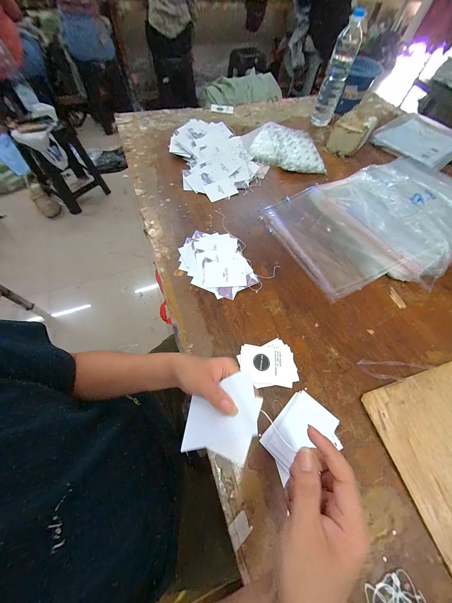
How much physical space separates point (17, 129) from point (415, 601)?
2.10 m

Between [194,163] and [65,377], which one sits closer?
[65,377]

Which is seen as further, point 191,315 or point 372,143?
point 372,143

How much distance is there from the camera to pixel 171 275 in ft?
1.52

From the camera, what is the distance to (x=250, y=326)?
16.61 inches

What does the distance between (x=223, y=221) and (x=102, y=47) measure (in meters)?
2.21

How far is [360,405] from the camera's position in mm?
361

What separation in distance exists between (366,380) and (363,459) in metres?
0.12

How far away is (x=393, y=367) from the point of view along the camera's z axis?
392 mm

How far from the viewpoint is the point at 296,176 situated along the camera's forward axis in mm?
671

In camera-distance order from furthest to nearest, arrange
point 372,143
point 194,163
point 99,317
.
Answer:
point 99,317, point 372,143, point 194,163

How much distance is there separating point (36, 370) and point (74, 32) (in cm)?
258.0

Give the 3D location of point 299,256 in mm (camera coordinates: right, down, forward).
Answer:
(182, -112, 514)

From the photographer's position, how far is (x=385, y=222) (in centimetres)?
55.7

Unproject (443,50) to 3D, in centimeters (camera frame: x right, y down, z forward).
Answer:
(145.3, -167.7, 139.2)

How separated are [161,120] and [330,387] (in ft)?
3.44

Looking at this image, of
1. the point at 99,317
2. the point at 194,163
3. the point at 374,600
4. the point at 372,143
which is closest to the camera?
the point at 374,600

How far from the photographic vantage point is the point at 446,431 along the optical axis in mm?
347

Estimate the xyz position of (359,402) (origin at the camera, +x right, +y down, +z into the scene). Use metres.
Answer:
(0.233, 0.177, 0.364)

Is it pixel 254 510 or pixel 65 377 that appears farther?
pixel 65 377

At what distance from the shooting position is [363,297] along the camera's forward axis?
47.2 centimetres

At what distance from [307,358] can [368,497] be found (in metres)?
0.21

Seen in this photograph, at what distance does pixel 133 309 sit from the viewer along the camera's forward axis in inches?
49.29
